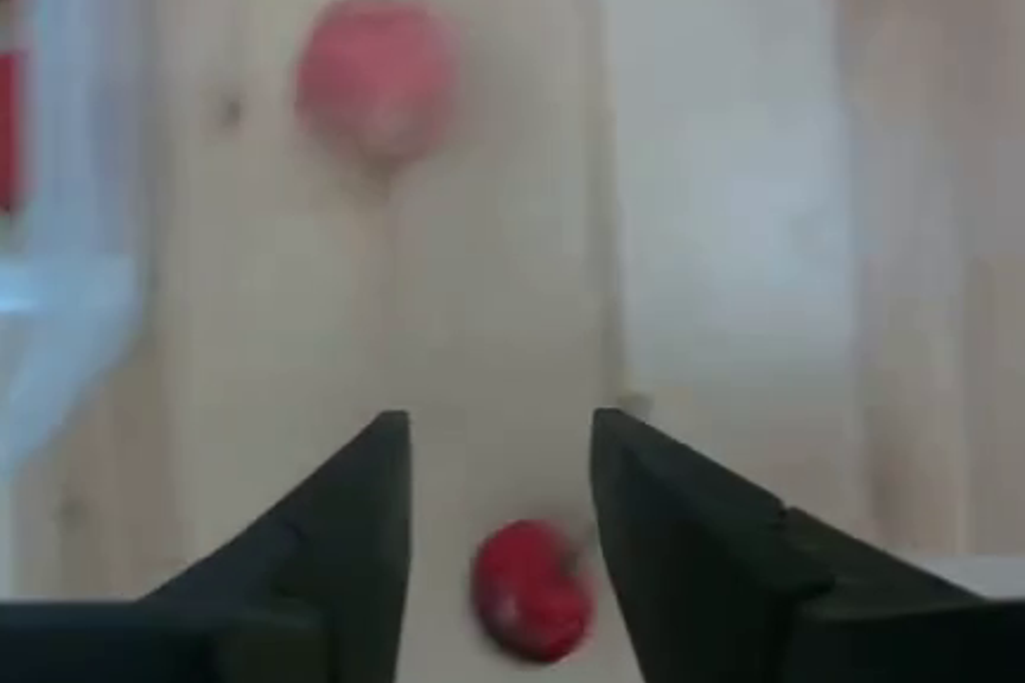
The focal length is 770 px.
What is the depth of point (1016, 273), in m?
0.142
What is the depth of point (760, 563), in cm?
6.3
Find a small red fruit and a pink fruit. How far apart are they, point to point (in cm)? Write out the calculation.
Small red fruit: at (530, 594), depth ~ 13.7 cm
Pink fruit: at (376, 77), depth ~ 13.7 cm
Difference in the image plane ~ 9.6 cm
Depth difference = 13.7 - 13.7 = 0.0 cm
Total distance = sqrt(difference in the image plane**2 + depth difference**2) = sqrt(9.6**2 + 0.0**2) = 9.6 cm
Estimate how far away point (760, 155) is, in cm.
14.9
